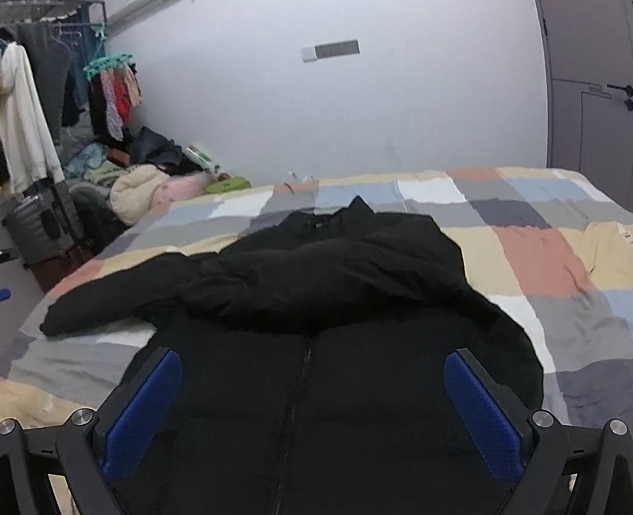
What's the length of the vector from the spot at (117, 327) to the black puffer jacket @ (338, 353), in metres? -> 0.471
How far away does the black puffer jacket @ (338, 353) sit from the point where this was shot, in metres? -> 0.376
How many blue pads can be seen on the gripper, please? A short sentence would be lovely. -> There are two blue pads on the gripper.
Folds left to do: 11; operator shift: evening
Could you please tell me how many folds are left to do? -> 11 folds
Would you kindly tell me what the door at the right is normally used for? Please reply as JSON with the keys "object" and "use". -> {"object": "door", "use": "closing off or giving access to a room or space"}
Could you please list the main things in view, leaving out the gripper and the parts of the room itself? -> There is a black jacket, a bed with a multicoloured checked cover, hanging clothes, a pile of clothes and a suitcase.
